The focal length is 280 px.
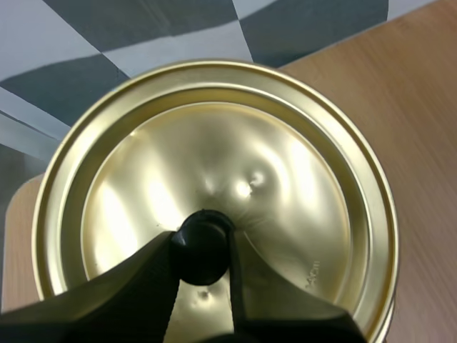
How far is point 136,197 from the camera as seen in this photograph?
158mm

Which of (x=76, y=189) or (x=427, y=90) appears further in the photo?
(x=427, y=90)

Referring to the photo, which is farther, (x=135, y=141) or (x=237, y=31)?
(x=237, y=31)

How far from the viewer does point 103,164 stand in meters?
0.160

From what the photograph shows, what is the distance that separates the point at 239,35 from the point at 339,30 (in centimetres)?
11.7

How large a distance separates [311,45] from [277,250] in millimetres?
272

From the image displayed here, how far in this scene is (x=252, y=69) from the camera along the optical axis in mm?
150

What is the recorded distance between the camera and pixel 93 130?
153 millimetres

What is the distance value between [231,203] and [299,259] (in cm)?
4.6

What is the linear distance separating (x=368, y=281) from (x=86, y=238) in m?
0.151

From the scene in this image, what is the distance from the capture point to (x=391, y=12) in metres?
0.314

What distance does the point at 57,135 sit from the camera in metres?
0.470

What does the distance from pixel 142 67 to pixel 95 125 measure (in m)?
0.214

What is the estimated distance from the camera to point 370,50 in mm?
307

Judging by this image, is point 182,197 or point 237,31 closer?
point 182,197

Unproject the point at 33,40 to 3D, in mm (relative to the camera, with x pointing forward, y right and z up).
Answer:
(289, -211, 137)

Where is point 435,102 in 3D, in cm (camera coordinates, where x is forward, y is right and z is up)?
(27.0, 19.8, 6.7)

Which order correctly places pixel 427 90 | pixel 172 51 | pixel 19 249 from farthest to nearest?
pixel 19 249 → pixel 172 51 → pixel 427 90

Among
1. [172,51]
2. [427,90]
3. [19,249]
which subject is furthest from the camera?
[19,249]

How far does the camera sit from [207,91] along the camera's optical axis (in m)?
0.154

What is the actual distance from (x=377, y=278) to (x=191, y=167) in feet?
0.362

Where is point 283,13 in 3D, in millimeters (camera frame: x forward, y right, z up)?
(291, 53, 166)

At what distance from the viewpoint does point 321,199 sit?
14.8cm
